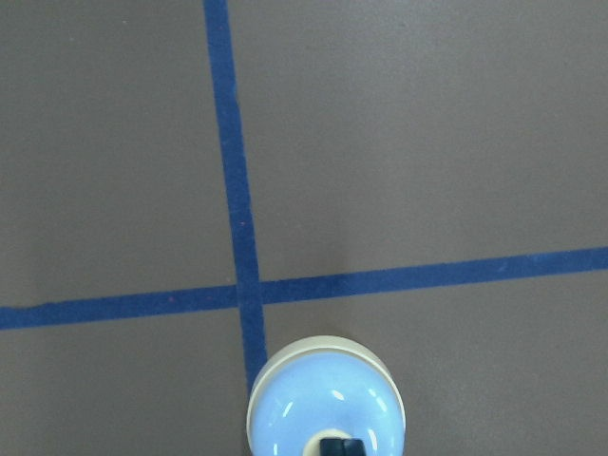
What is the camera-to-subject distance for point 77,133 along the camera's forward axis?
18.6cm

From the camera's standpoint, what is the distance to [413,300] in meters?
0.190

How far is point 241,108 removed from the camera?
7.37 inches

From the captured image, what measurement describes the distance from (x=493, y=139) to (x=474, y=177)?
0.018 meters

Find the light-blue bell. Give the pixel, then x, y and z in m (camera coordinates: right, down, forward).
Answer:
[324, 404], at (0.007, 0.063, 0.156)

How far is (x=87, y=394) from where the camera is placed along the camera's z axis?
0.188 meters

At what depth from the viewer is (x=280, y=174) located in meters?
0.188

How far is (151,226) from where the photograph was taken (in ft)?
0.614

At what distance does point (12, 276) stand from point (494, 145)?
21.4cm

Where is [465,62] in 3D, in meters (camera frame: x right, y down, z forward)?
(0.069, -0.071, 0.189)

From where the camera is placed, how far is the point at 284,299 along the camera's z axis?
0.621 feet

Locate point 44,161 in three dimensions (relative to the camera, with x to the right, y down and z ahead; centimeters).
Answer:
(-11.0, -2.8, 18.6)

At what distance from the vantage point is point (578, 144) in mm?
190

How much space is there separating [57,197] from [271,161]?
3.63 inches

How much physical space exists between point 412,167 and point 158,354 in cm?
13.6
